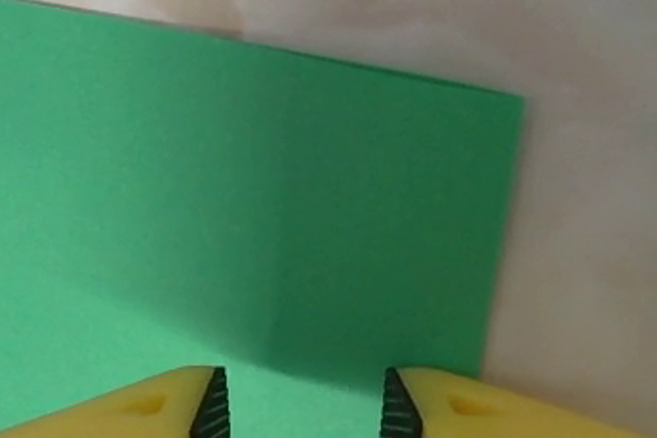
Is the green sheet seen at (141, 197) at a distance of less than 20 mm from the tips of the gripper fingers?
no

